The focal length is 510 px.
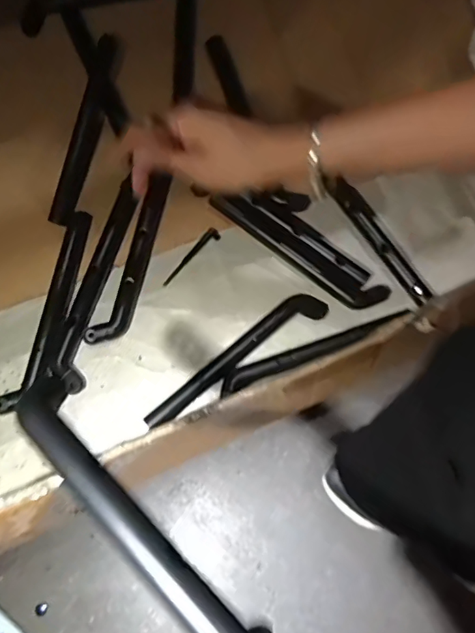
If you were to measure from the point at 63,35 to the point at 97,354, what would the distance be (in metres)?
0.421

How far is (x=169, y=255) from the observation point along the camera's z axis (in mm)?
639

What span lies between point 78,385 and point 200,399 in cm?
14.2

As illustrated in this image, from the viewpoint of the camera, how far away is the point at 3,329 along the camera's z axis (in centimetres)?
59.3

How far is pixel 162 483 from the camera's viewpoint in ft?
2.329

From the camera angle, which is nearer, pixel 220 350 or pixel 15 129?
pixel 220 350

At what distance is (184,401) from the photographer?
1.900ft

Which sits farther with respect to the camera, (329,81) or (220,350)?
(329,81)

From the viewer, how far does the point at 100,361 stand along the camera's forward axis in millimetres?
598

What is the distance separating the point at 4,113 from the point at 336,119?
0.436 meters

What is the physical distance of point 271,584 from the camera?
0.656 metres

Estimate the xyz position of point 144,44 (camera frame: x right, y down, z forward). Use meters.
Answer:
(-0.126, -0.367, 0.685)

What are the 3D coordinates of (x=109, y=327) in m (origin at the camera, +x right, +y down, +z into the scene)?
(-0.150, 0.012, 0.593)

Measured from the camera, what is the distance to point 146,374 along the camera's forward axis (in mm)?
592

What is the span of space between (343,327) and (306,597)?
1.155 ft

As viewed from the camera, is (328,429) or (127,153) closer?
(127,153)

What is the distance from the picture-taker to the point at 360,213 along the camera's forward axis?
635 millimetres

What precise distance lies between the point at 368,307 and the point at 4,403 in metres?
0.437

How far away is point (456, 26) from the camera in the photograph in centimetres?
57.4

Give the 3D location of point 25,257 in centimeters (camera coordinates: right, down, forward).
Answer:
(-27.2, -7.6, 65.0)

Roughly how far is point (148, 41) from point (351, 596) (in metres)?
0.777
